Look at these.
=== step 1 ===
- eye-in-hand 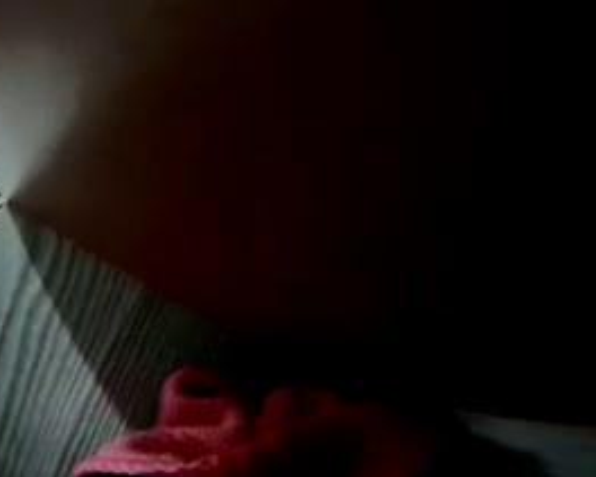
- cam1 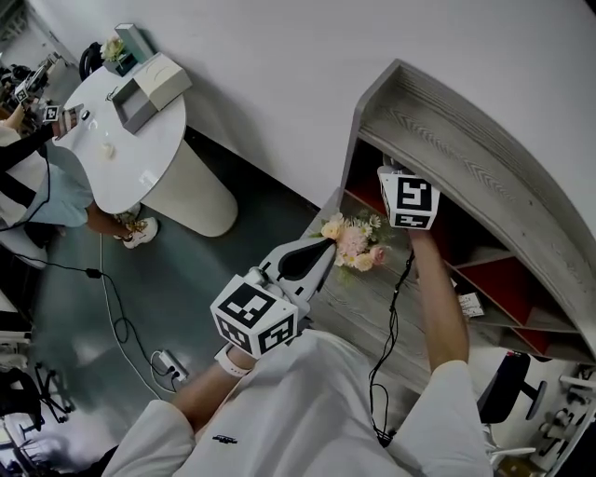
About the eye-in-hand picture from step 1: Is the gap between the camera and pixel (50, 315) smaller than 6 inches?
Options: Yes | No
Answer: Yes
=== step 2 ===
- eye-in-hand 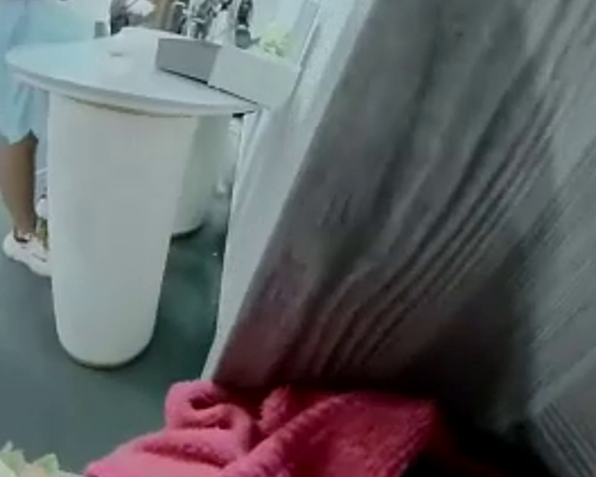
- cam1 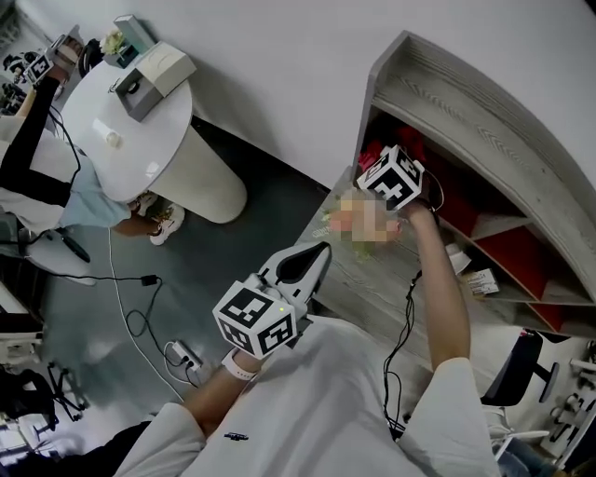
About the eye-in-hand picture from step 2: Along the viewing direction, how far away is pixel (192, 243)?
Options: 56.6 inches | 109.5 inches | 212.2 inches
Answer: 56.6 inches
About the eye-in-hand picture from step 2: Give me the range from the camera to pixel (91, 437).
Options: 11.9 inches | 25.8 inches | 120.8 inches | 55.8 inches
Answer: 25.8 inches
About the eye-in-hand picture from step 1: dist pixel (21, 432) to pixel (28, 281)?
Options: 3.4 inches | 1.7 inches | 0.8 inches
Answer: 1.7 inches
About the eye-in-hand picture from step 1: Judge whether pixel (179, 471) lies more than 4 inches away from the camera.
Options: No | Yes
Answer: No
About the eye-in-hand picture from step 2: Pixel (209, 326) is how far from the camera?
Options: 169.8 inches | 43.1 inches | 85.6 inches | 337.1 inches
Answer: 43.1 inches
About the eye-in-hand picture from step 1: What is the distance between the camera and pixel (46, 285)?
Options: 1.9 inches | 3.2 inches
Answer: 3.2 inches
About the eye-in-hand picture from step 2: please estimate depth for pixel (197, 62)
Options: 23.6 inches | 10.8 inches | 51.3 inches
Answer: 23.6 inches
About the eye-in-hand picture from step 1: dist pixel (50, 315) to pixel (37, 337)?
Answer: 0.3 inches
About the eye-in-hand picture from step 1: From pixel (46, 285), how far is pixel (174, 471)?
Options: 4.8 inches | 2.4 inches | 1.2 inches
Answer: 2.4 inches
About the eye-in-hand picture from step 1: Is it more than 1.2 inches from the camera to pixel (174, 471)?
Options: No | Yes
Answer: Yes
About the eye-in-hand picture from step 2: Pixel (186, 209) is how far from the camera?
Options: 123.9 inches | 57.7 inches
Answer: 57.7 inches
